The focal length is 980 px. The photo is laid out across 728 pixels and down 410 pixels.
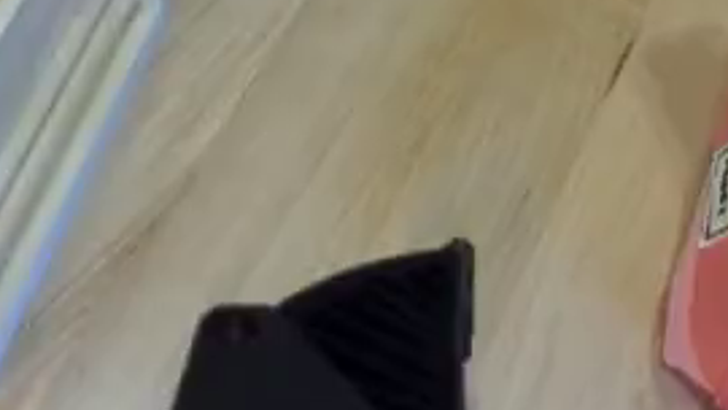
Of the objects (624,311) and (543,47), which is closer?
(624,311)

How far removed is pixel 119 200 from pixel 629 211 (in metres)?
0.197

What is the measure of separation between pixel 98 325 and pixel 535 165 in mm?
172

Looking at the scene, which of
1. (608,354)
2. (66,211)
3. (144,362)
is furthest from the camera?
(66,211)

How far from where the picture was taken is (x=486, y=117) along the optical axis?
1.270ft

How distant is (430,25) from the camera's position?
1.354 ft

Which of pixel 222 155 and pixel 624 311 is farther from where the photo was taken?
pixel 222 155

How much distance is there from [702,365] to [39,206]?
25.1 cm

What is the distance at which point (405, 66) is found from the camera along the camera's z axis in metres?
0.405

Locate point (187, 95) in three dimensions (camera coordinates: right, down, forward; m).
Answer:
(-0.072, -0.045, 0.415)

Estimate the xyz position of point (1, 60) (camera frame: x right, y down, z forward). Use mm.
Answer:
(-137, -55, 392)

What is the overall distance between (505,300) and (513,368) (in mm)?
25

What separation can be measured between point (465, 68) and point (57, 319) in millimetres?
183

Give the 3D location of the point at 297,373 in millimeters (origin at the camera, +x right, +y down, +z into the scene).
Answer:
(-8, 22, 130)

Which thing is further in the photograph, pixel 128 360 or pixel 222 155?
pixel 222 155

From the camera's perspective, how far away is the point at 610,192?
362 millimetres

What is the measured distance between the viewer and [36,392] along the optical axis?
1.191 feet

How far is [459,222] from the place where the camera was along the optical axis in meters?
0.367

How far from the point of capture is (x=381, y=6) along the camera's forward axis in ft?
1.383

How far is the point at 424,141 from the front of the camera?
0.386 m

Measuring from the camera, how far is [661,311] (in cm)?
33.8

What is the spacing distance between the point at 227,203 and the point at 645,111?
0.547 feet

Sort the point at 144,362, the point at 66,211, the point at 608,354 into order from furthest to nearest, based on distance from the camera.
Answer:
the point at 66,211 → the point at 144,362 → the point at 608,354
